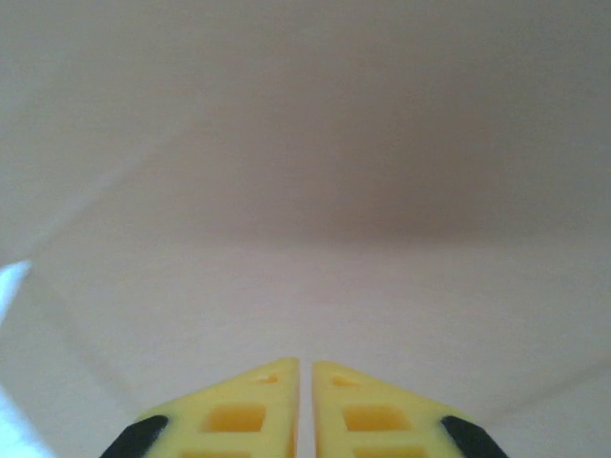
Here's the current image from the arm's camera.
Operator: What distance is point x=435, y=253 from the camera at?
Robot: The camera's distance to point x=435, y=253 comes out to 0.144 m.
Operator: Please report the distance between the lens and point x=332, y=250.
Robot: Point x=332, y=250 sits 0.149 m from the camera.
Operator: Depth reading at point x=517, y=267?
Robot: From the look of it, point x=517, y=267 is 0.142 m from the camera.
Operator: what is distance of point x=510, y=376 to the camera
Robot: Point x=510, y=376 is at a depth of 0.150 m.
